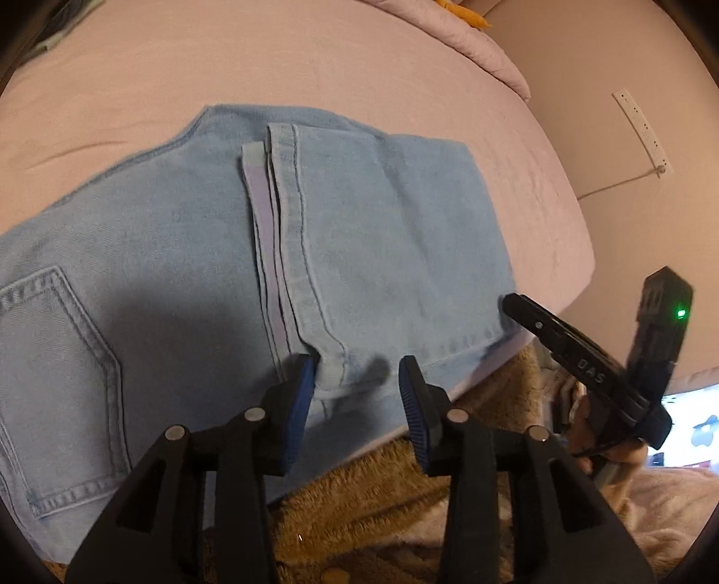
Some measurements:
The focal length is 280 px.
[request] Using depth, how far is point x=529, y=238 from point x=265, y=176 (mm)?
[reply] Close to 335mm.
[request] Using depth, how far is point x=306, y=387 from point x=399, y=185 (mm)?
[reply] Close to 161mm.
[request] Using depth, how far is point x=424, y=365 from point x=422, y=269 (mm)?
[reply] Close to 66mm.
[request] Tell me which of point x=306, y=387 and point x=422, y=269 sits nearer to the lens.
[reply] Point x=306, y=387.
[request] How far is point x=529, y=238 from me, looking through this camera (mm)?
[reply] Its depth is about 320mm.
[request] Along the viewing direction, how far away is point x=424, y=365 (mm)?
[reply] That's 175mm.
[request] How far into the scene is point x=399, y=185, counting from the camera (mm)?
[reply] The depth is 197mm.
